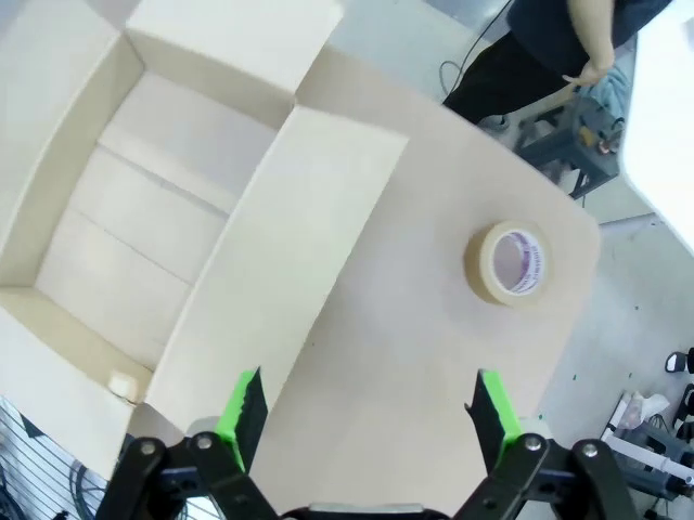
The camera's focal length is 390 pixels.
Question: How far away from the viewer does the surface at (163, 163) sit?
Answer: 44.7 cm

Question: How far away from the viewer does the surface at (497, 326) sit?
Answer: 49.7 cm

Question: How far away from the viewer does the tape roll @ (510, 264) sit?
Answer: 50.2 cm

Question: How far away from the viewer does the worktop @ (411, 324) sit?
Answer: 48.2 cm

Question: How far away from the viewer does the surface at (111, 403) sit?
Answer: 33.2 cm

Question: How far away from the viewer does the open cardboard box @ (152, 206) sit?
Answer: 44.5 cm

